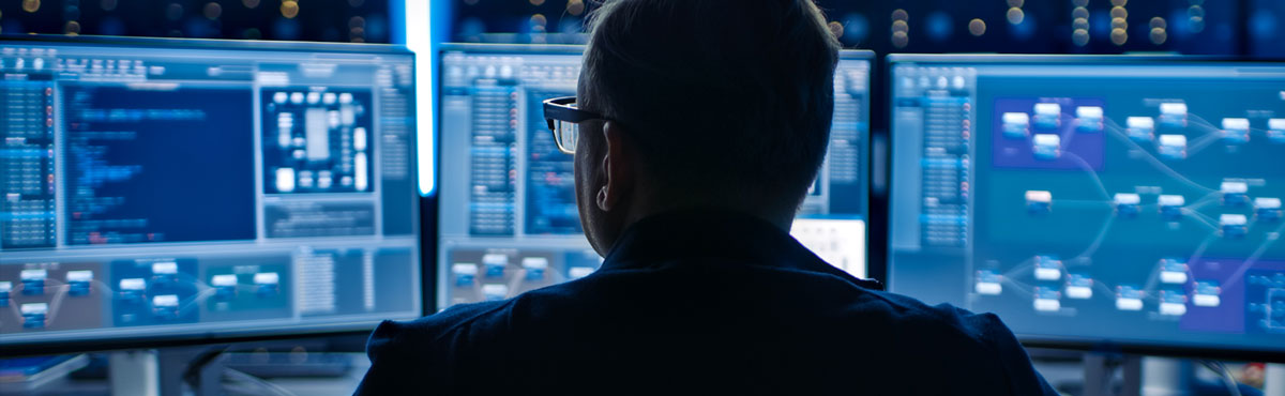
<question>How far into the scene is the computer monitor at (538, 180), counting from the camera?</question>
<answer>1695 mm</answer>
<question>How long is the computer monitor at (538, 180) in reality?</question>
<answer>535 mm</answer>
